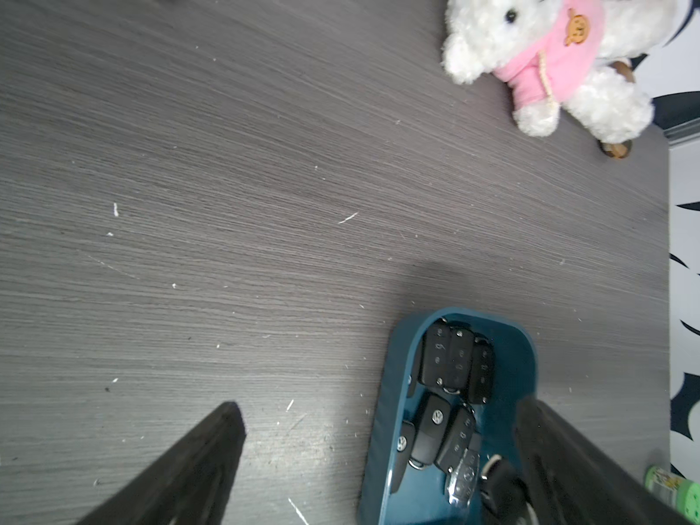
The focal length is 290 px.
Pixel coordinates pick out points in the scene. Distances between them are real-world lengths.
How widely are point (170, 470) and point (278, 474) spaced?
0.240 metres

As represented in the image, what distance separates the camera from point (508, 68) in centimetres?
35.4

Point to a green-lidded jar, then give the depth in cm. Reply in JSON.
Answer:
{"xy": [676, 491], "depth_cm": 42.8}

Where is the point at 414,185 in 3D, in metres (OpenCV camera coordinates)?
(0.078, -0.085, 0.336)

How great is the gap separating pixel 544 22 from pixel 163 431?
0.515m

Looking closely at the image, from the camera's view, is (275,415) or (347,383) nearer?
(275,415)

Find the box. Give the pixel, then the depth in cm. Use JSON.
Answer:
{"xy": [386, 408], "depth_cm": 26.9}

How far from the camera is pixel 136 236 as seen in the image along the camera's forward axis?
24.5 centimetres

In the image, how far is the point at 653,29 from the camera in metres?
0.355

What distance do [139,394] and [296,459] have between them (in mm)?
139

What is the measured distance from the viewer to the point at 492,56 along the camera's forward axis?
333 millimetres

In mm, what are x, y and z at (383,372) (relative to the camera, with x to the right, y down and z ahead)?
(36, 103, 298)

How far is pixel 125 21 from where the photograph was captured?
0.248 m

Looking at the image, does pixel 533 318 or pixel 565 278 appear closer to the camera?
pixel 533 318

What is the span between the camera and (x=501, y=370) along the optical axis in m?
0.321

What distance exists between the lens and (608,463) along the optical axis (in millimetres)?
63

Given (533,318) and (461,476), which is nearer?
(461,476)

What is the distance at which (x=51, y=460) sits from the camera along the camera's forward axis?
0.224m

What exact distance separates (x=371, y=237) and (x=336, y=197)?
0.055 metres
